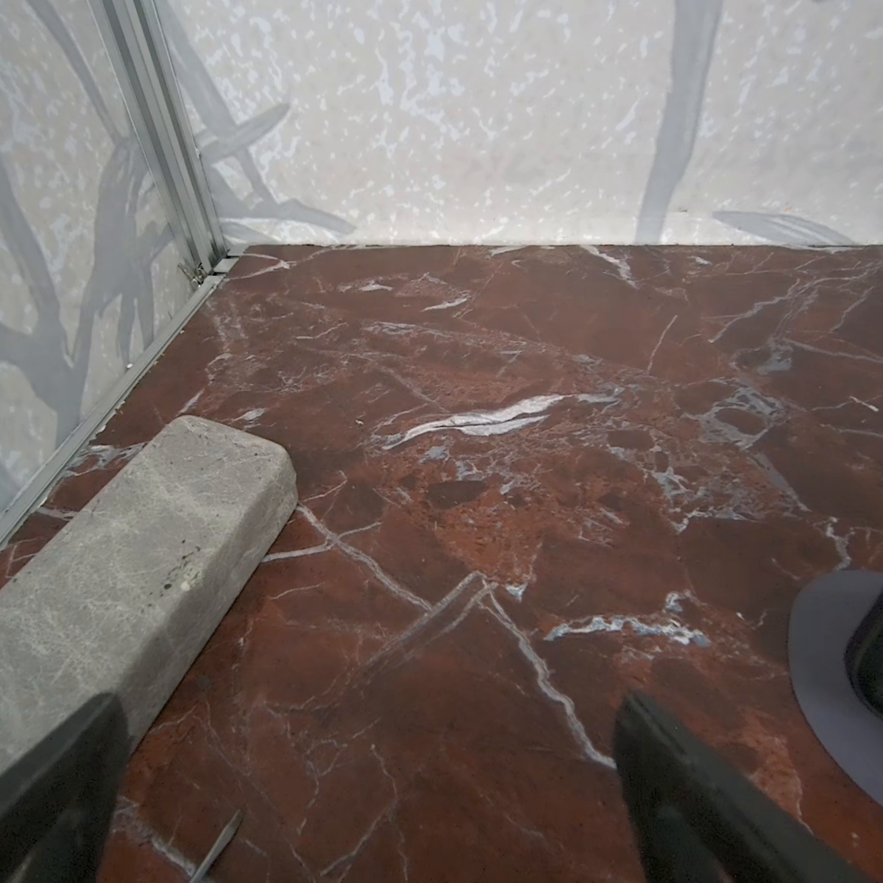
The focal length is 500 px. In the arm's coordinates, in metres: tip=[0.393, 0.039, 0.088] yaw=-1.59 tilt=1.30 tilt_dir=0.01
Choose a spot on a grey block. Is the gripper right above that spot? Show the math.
Grey block: pixel (104, 617)
Going straight down, the gripper lands at: (395, 833)
Gap right in the image ~ -0.093 m
Gap up in the image ~ 0.052 m
Image right, in the arm's axes = (cos(yaw), sin(yaw)) = (cos(-1.59), sin(-1.59)) = (-0.019, -1.000)
Image up, in the arm's axes = (-sin(yaw), cos(yaw)) = (1.000, -0.019)
Move = gap right * image right + gap up * image up = -0.093 * (-0.019, -1.000) + 0.052 * (1.000, -0.019) = (0.054, 0.092) m
New position = tip + move = (0.393, 0.039) + (0.054, 0.092) = (0.447, 0.131) m
Distance to move = sqrt(0.054**2 + 0.092**2) = 0.107 m
Lined up (within 0.02 m)? 0.107 >= 0.02, so no
